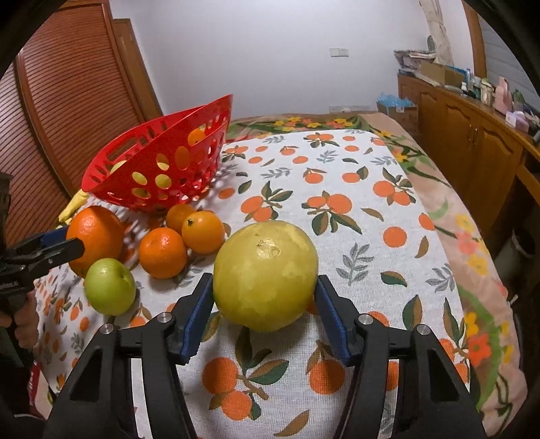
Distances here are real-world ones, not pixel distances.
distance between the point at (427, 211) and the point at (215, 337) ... 61.1 cm
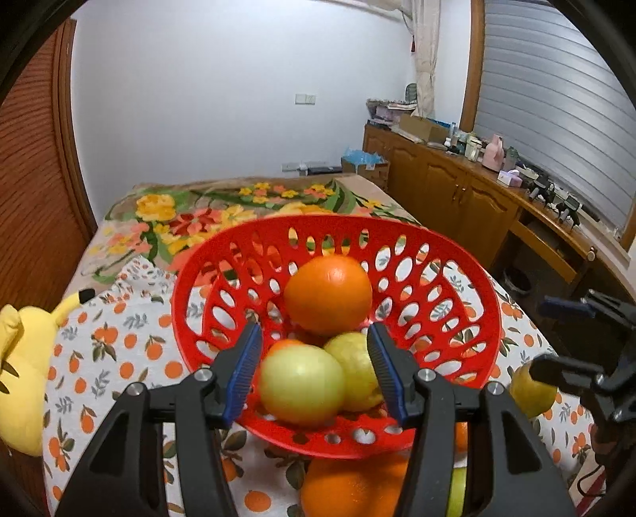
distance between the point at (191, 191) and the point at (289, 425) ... 119.8 cm
